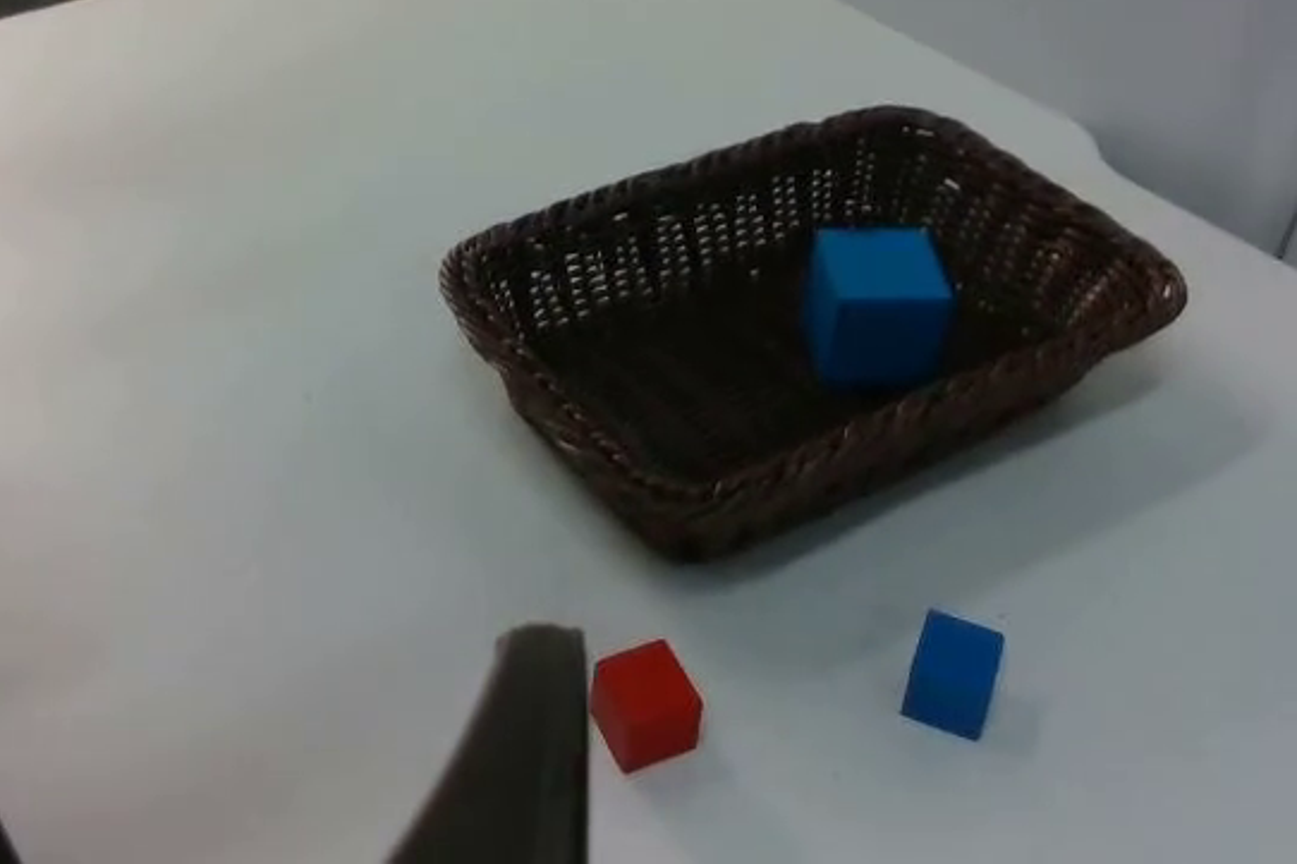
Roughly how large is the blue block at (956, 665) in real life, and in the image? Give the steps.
Physical size ≈ 3.9 cm
Opposite edges: (937, 725), (971, 623)
Apparent size = sqrt((971 - 937)^2 + (725 - 623)^2) = 108 px
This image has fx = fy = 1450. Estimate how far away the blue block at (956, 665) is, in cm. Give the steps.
Depth = focal length * physical size / apparent size = 1450 * 3.9 / 108 = 52.4 cm
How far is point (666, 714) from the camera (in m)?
0.503
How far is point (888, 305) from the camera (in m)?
0.625
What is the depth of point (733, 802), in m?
0.504
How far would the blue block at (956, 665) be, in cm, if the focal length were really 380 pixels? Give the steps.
Depth = focal length * physical size / apparent size = 380 * 3.9 / 108 = 13.7 cm
